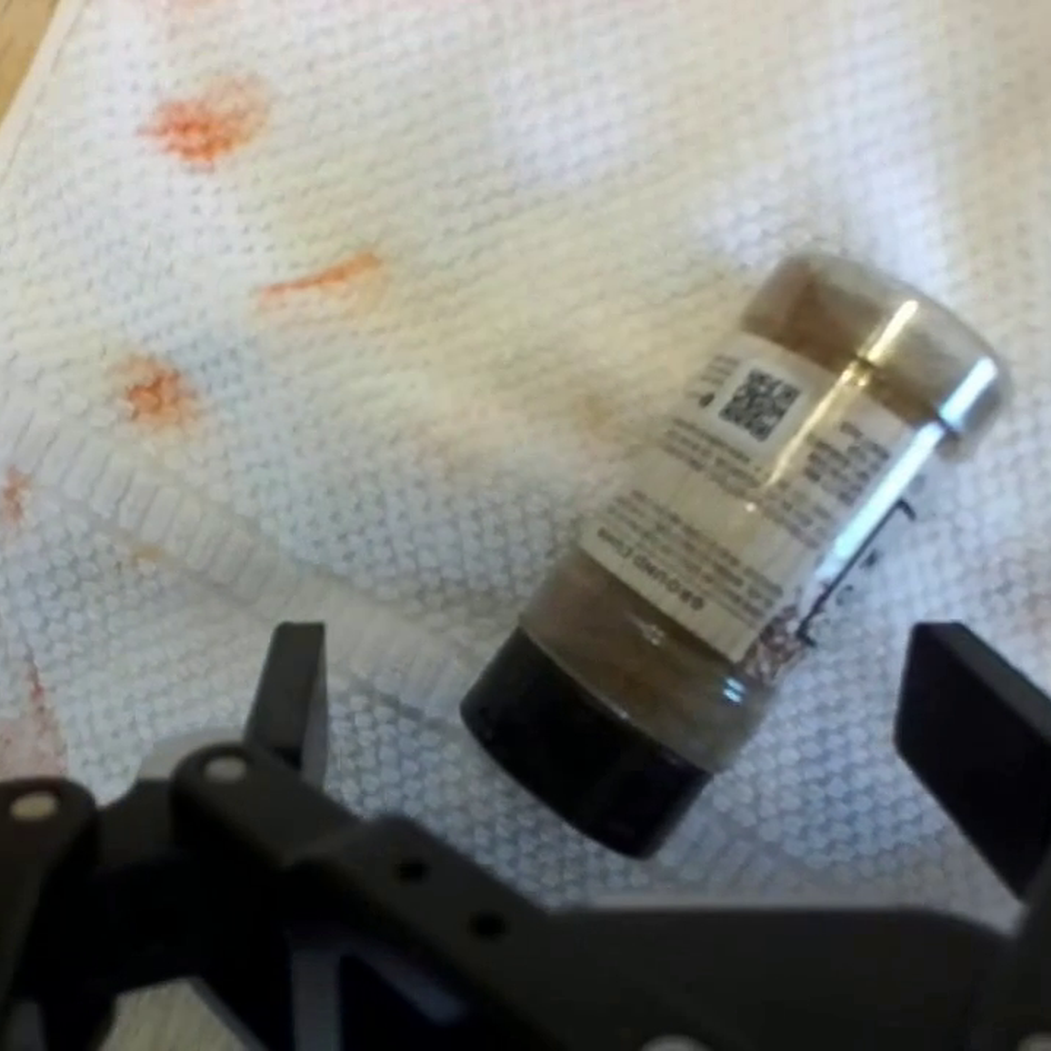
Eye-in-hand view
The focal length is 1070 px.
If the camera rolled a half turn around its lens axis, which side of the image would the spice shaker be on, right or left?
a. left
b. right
a.
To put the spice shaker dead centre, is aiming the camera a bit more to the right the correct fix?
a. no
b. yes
b.
